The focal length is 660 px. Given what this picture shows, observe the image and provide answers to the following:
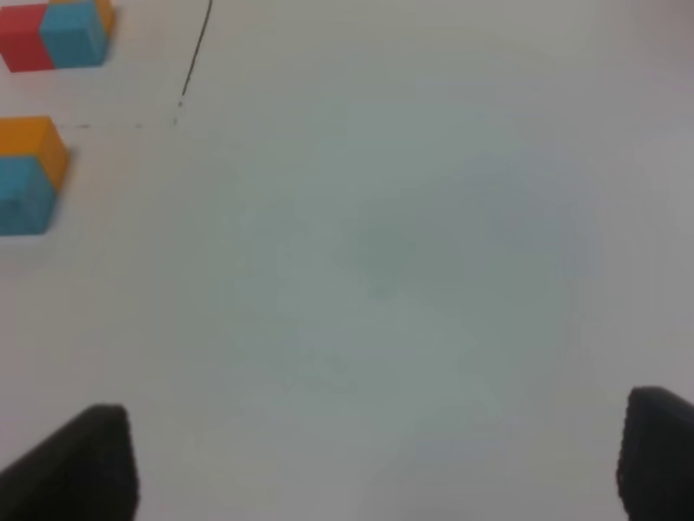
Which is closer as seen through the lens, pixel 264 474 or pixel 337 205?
pixel 264 474

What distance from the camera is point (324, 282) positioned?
39.5 cm

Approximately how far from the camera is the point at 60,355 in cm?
36.4

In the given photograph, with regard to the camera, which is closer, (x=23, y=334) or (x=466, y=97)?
(x=23, y=334)

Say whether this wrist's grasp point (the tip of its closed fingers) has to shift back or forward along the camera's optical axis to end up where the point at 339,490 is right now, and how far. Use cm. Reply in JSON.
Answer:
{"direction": "forward", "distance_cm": 20.0}

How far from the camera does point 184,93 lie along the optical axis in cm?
50.3

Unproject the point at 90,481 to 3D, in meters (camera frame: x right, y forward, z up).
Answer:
(-0.039, 0.102, -0.033)

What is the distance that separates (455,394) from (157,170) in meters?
0.251

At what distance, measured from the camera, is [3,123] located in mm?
431

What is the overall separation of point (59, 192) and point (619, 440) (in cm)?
36.9

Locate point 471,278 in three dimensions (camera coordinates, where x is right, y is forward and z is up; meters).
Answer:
(0.073, 0.396, -0.010)

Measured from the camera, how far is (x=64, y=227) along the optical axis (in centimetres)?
42.1

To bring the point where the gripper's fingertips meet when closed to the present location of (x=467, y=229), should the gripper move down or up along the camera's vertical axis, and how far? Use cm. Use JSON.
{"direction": "up", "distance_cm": 5.0}

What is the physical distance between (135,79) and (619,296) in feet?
1.253

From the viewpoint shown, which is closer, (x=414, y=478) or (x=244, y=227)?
(x=414, y=478)

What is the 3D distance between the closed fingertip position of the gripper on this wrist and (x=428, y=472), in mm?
220

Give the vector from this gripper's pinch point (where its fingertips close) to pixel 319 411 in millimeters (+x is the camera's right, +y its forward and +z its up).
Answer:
(-18, 224, -49)

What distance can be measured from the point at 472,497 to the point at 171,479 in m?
0.145

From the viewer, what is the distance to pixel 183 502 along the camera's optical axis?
31.6cm

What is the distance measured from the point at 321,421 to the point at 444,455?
0.210 ft

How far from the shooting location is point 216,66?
1.718ft

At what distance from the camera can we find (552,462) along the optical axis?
327 millimetres

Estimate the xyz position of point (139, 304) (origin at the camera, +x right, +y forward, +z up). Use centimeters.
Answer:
(-12.2, 38.5, -2.5)

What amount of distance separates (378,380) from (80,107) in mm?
310

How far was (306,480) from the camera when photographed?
1.059ft
